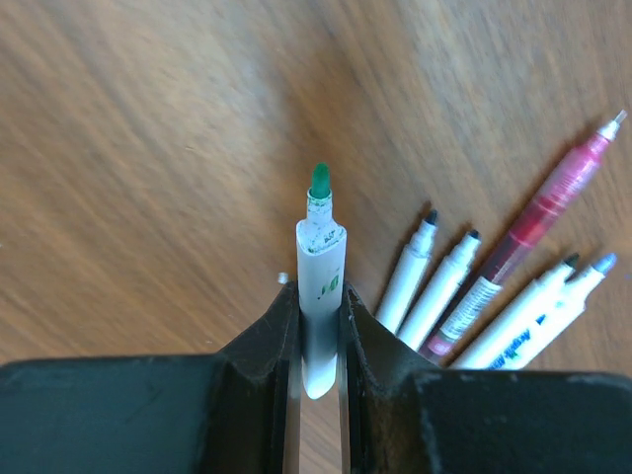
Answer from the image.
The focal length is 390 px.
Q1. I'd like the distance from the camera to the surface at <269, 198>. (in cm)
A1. about 13.3 centimeters

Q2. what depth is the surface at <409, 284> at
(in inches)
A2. about 5.6 inches

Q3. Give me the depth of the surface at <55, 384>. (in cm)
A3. about 3.3 centimeters

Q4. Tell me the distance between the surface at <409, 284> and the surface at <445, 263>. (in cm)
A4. about 1.5 centimeters

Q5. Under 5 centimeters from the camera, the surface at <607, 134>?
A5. no

